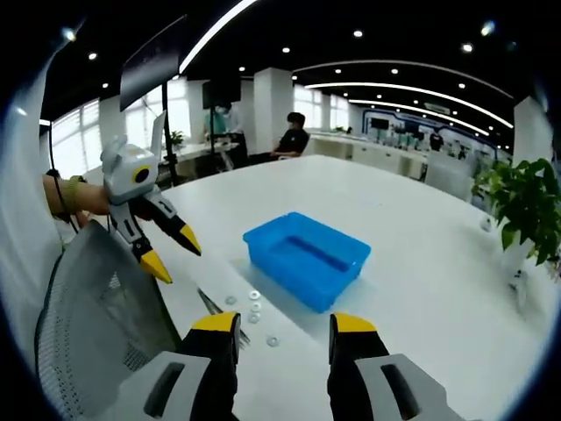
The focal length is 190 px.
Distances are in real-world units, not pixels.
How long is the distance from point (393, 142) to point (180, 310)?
5.48m

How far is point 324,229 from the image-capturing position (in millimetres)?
305

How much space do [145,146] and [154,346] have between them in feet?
13.24

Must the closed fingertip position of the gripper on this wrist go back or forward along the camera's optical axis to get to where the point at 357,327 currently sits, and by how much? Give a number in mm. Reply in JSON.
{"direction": "back", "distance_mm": 48}

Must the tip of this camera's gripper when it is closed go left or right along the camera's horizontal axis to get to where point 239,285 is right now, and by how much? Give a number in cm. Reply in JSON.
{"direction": "left", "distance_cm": 6.9}

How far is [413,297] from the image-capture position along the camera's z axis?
0.22 meters

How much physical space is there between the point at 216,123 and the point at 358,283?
191.5 cm

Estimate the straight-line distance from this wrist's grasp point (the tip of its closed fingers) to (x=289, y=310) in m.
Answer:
0.11

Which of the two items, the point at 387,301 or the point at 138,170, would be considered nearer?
the point at 138,170

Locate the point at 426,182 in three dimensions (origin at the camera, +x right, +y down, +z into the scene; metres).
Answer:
(1.195, -0.352, 1.175)

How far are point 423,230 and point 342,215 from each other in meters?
0.24

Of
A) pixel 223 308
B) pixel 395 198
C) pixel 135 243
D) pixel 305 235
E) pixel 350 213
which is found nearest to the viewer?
pixel 135 243

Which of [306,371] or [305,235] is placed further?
[305,235]

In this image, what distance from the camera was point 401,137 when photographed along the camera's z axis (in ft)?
12.52

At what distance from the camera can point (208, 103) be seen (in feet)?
4.98

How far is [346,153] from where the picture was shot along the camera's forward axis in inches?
128.59

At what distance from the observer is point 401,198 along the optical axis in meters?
0.57

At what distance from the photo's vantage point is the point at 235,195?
22.58 inches

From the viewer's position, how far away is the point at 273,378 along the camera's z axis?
145 millimetres

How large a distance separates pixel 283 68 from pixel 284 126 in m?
1.48

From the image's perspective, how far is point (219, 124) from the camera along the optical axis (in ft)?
5.26

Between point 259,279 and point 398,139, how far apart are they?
534.5 centimetres

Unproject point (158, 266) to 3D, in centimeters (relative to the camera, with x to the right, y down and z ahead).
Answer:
(-15.1, 5.0, 18.3)

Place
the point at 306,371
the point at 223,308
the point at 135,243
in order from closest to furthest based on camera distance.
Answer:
the point at 306,371 < the point at 135,243 < the point at 223,308

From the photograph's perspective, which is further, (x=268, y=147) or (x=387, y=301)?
(x=268, y=147)

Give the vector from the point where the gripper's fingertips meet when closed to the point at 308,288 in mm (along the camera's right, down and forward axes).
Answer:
(27, 13, 84)

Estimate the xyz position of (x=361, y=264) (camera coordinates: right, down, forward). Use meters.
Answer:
(0.105, 0.053, 0.228)
